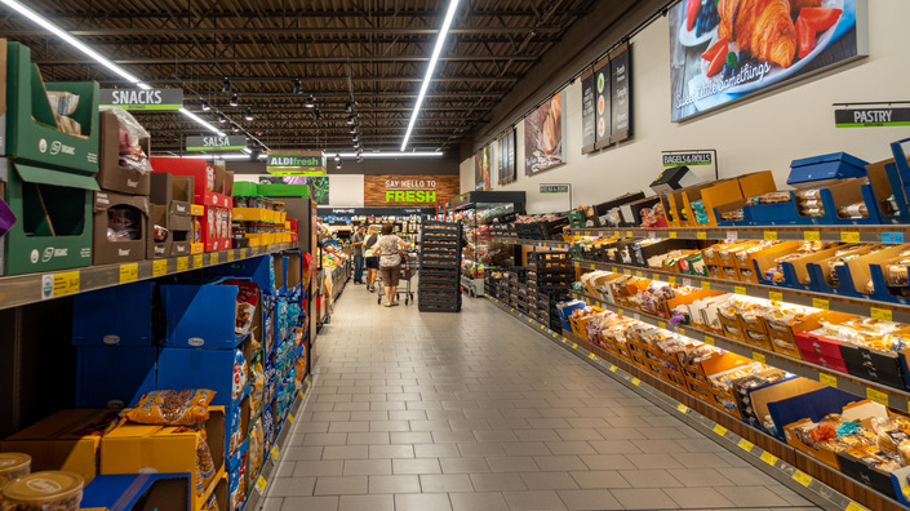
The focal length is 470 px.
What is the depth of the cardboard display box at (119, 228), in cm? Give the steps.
Edge pixels: (121, 194), (121, 263)
Physical span ~ 18.7 cm
Apparent span = 263 - 194 = 69 px
Depth = focal length * physical span / apparent span = 470 * 18.7 / 69 = 127.4 cm
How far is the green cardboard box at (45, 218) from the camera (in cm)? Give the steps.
Edge pixels: (14, 161), (14, 275)
Physical span ~ 26.9 cm
Apparent span = 275 - 161 = 114 px
Depth = focal length * physical span / apparent span = 470 * 26.9 / 114 = 110.9 cm
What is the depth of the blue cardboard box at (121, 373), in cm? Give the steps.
Edge pixels: (75, 377), (155, 377)
Physical span ~ 33.2 cm
Apparent span = 155 - 75 = 80 px
Depth = focal length * physical span / apparent span = 470 * 33.2 / 80 = 195.1 cm
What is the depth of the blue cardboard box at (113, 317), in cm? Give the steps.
Edge pixels: (72, 313), (153, 314)
Physical span ~ 34.3 cm
Apparent span = sqrt((153 - 72)**2 + (314 - 313)**2) = 81 px
Depth = focal length * physical span / apparent span = 470 * 34.3 / 81 = 199.0 cm
